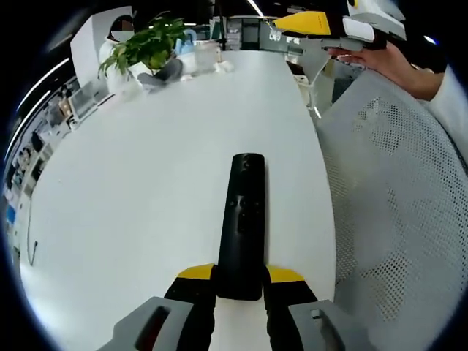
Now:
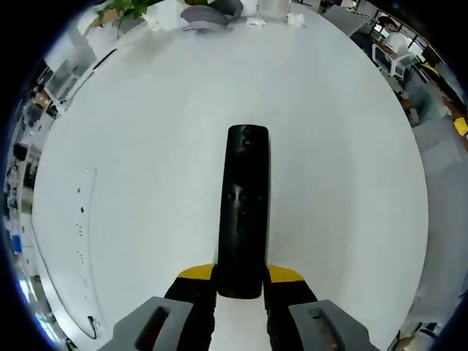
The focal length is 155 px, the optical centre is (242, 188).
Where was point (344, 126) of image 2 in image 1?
[164, 137]
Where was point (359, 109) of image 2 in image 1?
[198, 121]
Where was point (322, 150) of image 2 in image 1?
[136, 153]
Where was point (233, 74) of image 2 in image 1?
[133, 121]
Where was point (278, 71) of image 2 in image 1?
[155, 114]
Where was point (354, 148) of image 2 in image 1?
[161, 148]
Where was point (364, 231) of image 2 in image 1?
[134, 204]
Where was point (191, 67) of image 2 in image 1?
[123, 118]
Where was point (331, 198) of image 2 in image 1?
[123, 178]
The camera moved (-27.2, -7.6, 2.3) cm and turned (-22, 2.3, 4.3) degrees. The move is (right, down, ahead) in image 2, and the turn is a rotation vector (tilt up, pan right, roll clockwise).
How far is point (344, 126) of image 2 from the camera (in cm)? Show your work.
Match in image 1: (164, 137)
Lens distortion: too large to triangulate
Estimated depth ≈ 14.9 cm
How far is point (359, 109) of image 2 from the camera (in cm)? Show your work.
Match in image 1: (198, 121)
Lens distortion: too large to triangulate
Estimated depth ≈ 15.8 cm
